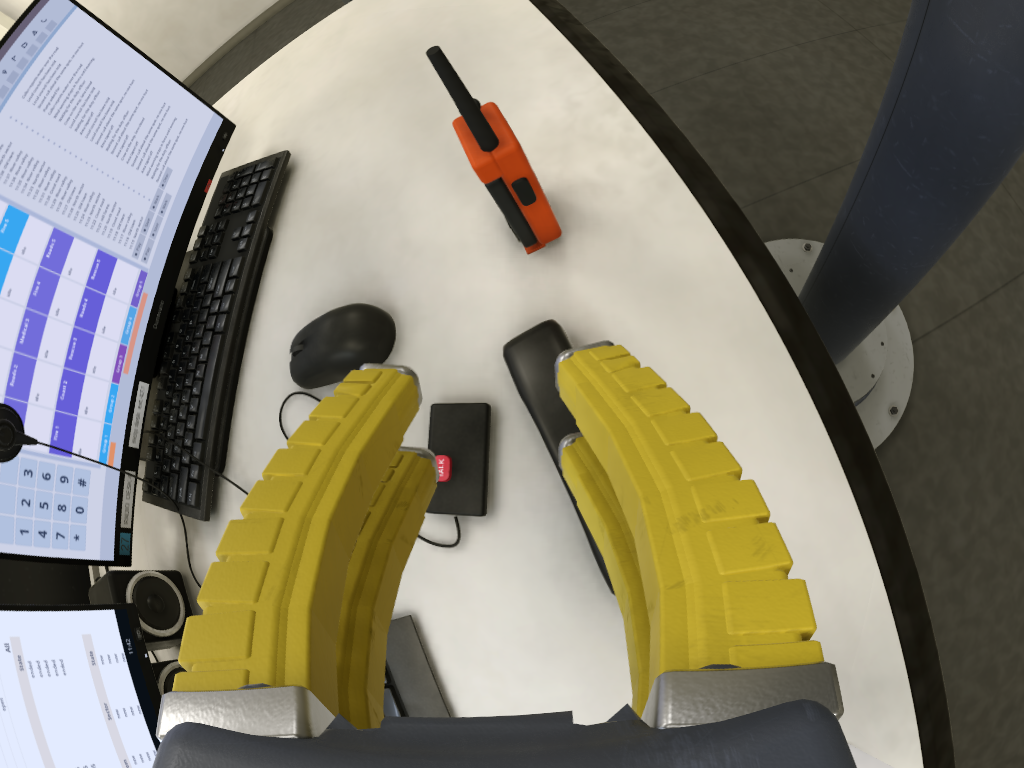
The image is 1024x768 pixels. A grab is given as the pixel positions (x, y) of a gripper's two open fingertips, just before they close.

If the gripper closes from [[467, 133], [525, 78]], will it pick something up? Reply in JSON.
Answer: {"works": false, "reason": "misses"}

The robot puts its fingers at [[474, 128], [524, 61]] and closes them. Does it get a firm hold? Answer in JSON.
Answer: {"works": false, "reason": "misses"}

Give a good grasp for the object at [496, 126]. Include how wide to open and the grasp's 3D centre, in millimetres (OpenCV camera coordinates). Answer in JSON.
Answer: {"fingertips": [[400, 82], [503, 76]], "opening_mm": 72, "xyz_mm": [-36, -175, 237]}

